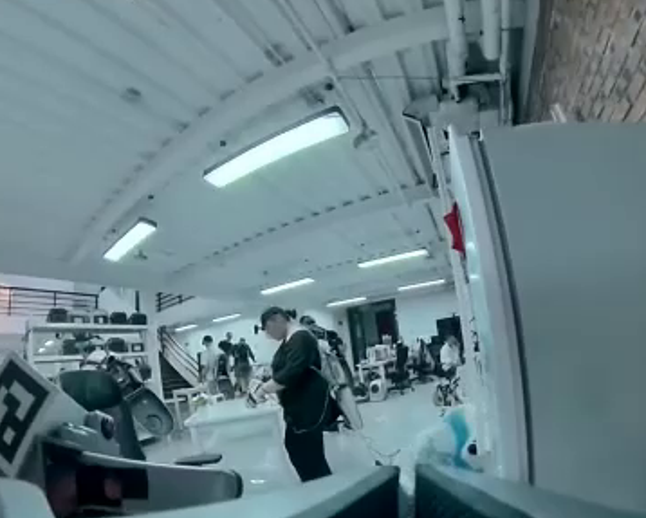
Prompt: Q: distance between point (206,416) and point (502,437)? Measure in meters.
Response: 1.754 m

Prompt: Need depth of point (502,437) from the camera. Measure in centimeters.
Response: 32.7 cm

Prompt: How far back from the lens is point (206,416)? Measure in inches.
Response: 61.5 in

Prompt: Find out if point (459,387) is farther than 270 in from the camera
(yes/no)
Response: No

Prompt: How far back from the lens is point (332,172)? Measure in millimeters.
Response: 2907 mm

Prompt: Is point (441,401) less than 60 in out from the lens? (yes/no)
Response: No

